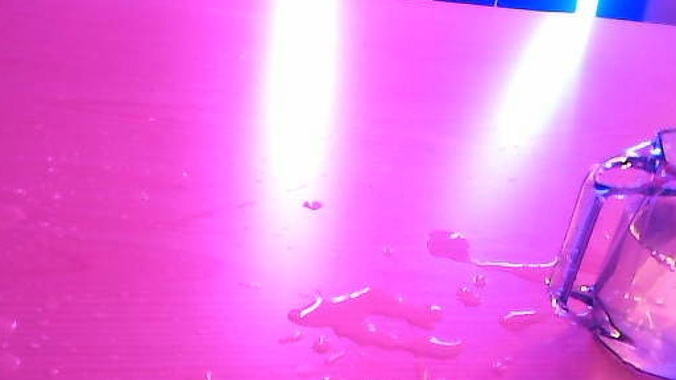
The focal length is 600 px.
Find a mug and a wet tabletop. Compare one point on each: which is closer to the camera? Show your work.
Mug: pixel (672, 269), depth ~ 25.9 cm
Wet tabletop: pixel (106, 141), depth ~ 42.9 cm
Depths: 25.9 < 42.9
Closer to the camera: mug
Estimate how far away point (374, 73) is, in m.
0.597
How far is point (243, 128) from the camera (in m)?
0.469
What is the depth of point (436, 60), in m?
0.647
